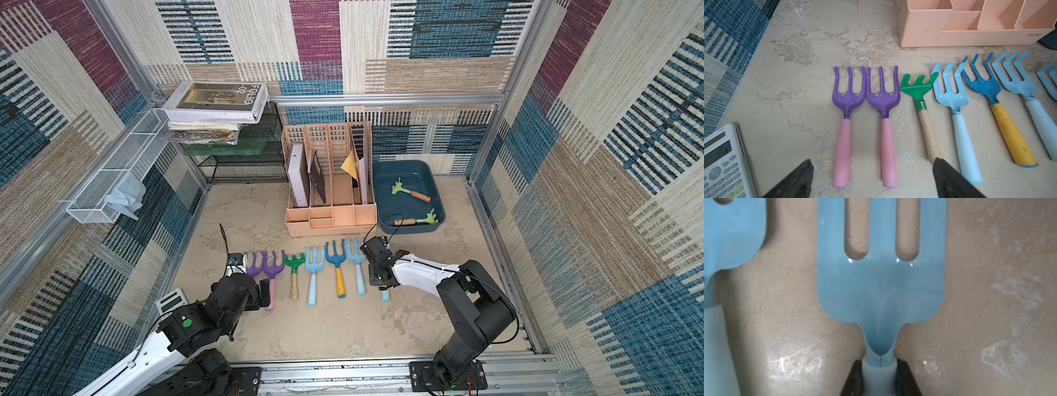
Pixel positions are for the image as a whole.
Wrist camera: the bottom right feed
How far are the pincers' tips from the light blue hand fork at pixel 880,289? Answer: The light blue hand fork at pixel 880,289 is 2 inches away.
